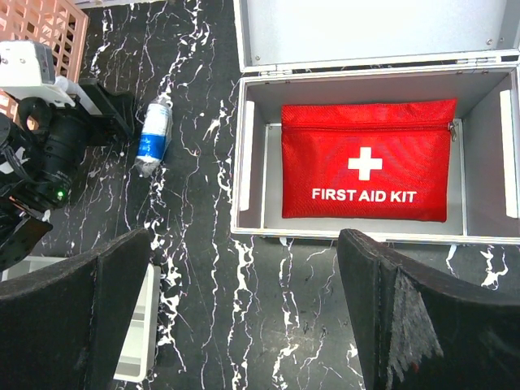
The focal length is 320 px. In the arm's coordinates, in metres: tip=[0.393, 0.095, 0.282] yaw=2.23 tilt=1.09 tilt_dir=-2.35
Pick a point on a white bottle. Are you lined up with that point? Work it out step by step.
White bottle: pixel (156, 134)
Spot straight below the gripper: (300, 251)
Gap right in the picture ≈ -0.193 m
Gap up in the picture ≈ 0.162 m
Picture right, in the arm's axes = (cos(yaw), sin(yaw)) = (cos(2.23), sin(2.23)) = (-0.612, 0.790)
Picture up, in the arm's axes = (-sin(yaw), cos(yaw)) = (-0.790, -0.612)
Move = gap right * picture right + gap up * picture up = -0.193 * (-0.612, 0.790) + 0.162 * (-0.790, -0.612) = (-0.010, -0.252) m
Goal = tip + move = (0.393, 0.095) + (-0.010, -0.252) = (0.383, -0.157) m
Distance to move = sqrt((-0.010)^2 + (-0.252)^2) = 0.252 m
Lined up (within 0.02 m)? 0.252 >= 0.02, so no
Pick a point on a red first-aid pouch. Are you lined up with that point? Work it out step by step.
Red first-aid pouch: pixel (358, 160)
Spot straight below the gripper: (300, 251)
Gap right in the picture ≈ 0.072 m
Gap up in the picture ≈ 0.098 m
Picture right, in the arm's axes = (cos(yaw), sin(yaw)) = (cos(2.23), sin(2.23)) = (-0.612, 0.790)
Picture up, in the arm's axes = (-sin(yaw), cos(yaw)) = (-0.790, -0.612)
Move = gap right * picture right + gap up * picture up = 0.072 * (-0.612, 0.790) + 0.098 * (-0.790, -0.612) = (-0.121, -0.003) m
Goal = tip + move = (0.393, 0.095) + (-0.121, -0.003) = (0.272, 0.092) m
Distance to move = sqrt((-0.121)^2 + (-0.003)^2) = 0.121 m
Lined up (within 0.02 m)? 0.121 >= 0.02, so no
